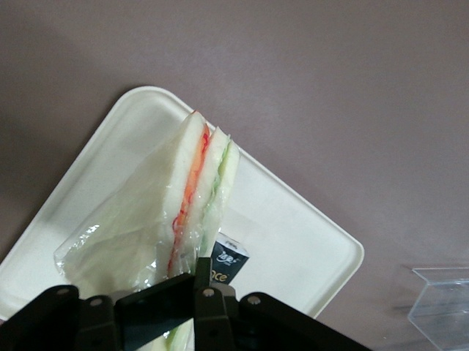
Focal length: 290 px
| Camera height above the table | 278 mm. |
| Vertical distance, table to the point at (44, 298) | 178 mm. |
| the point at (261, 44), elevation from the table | 0 mm. |
